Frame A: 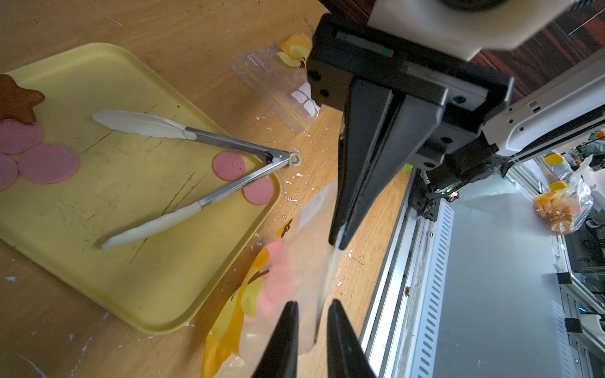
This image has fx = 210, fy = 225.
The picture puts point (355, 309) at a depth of 0.31 metres.
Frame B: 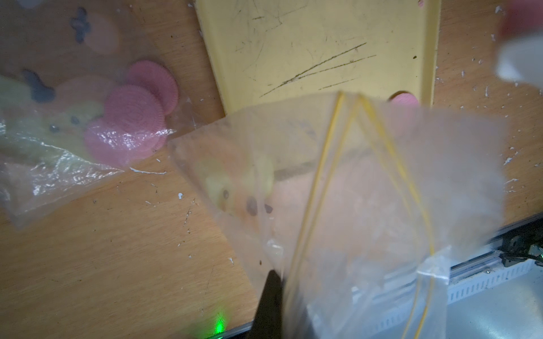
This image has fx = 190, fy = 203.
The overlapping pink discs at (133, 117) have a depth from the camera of 0.17 metres.
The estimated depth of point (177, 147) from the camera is 0.19 metres.
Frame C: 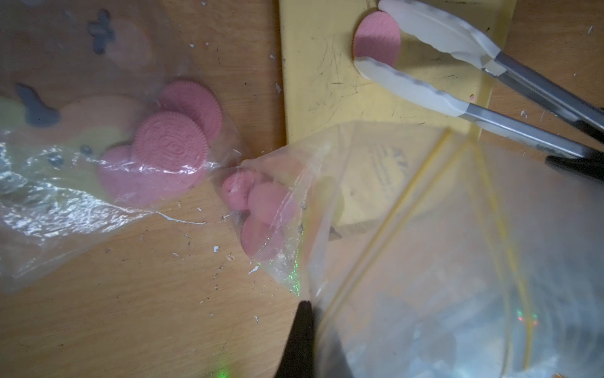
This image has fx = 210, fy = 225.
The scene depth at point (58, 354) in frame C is 0.19 metres.
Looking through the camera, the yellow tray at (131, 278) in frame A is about 0.22 metres away.
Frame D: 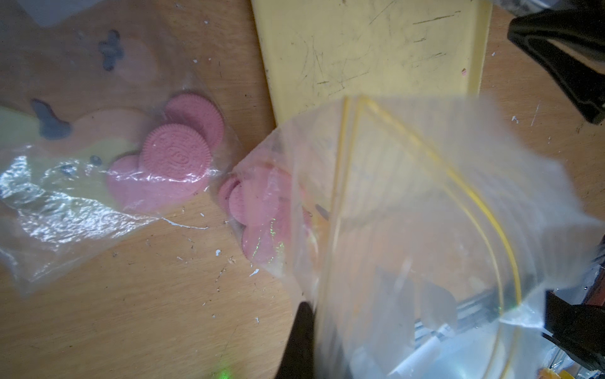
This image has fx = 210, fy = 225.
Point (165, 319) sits 0.22 metres from the camera.
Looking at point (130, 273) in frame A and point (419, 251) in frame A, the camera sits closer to point (130, 273) in frame A.
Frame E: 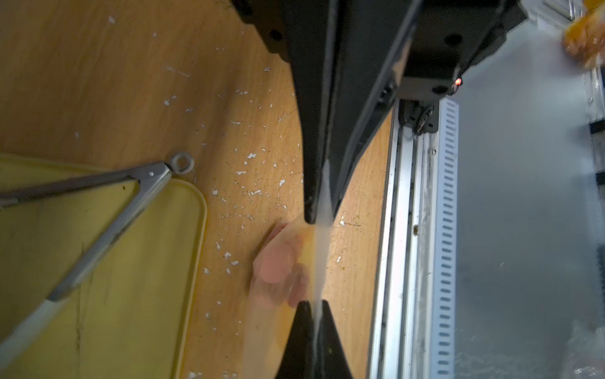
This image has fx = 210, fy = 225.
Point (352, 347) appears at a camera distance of 0.27 metres.
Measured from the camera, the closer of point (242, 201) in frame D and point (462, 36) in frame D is point (242, 201) in frame D.
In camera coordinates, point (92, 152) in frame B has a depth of 0.17 metres.
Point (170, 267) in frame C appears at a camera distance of 0.20 metres.
